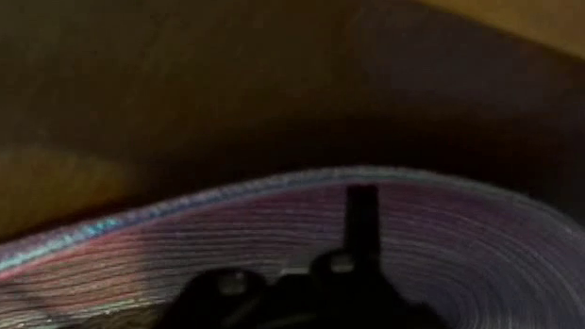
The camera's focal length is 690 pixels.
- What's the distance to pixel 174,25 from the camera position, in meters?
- 0.115 m.
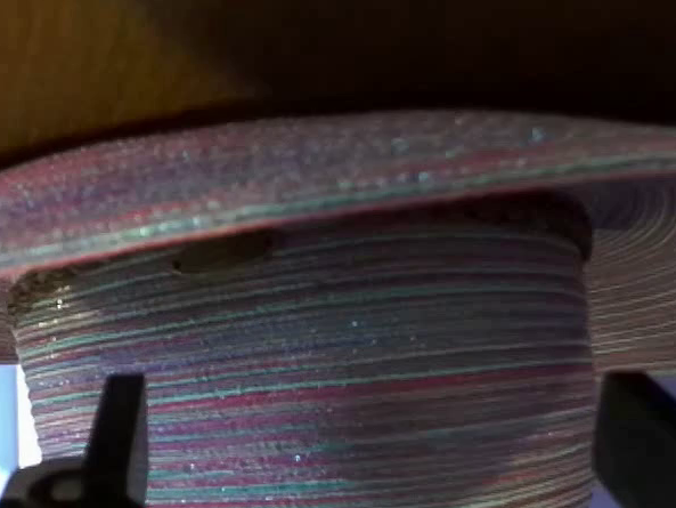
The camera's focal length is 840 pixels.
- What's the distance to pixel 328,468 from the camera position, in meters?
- 0.203 m.
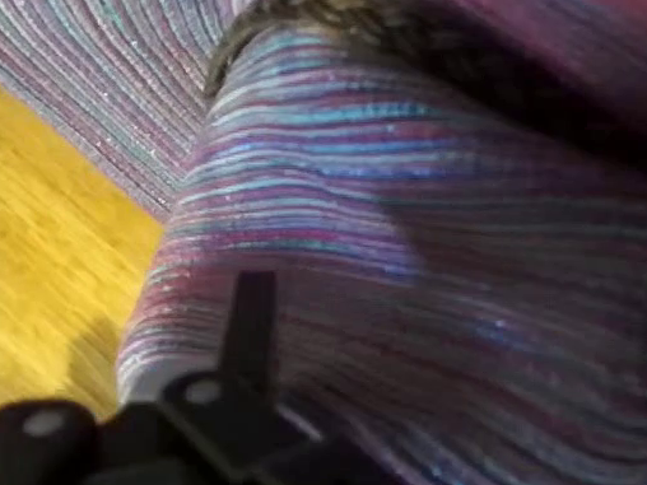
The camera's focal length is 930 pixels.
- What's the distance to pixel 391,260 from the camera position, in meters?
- 0.147 m.
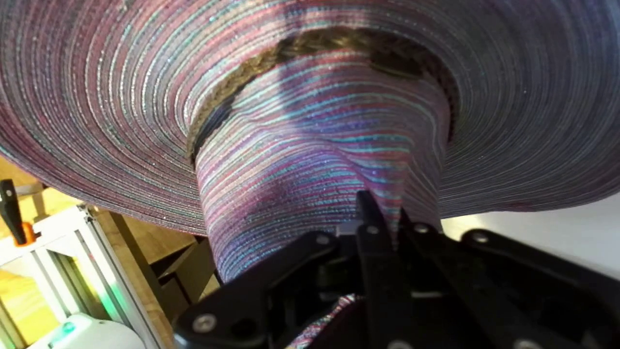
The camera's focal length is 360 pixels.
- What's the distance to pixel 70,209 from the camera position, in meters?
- 0.596 m.
